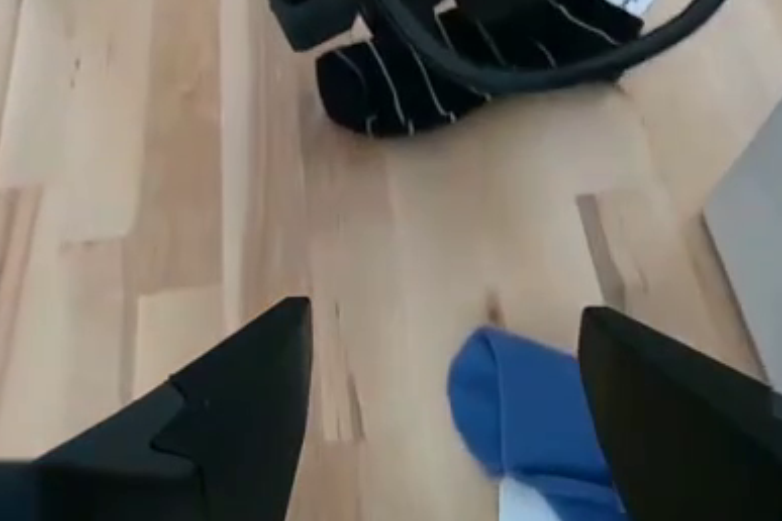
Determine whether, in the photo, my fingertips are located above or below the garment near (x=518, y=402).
above

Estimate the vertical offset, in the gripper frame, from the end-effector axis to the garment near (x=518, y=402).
10.6cm down

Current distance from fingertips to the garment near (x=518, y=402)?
16.8cm

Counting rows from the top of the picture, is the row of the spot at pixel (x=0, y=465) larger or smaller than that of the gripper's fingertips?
larger

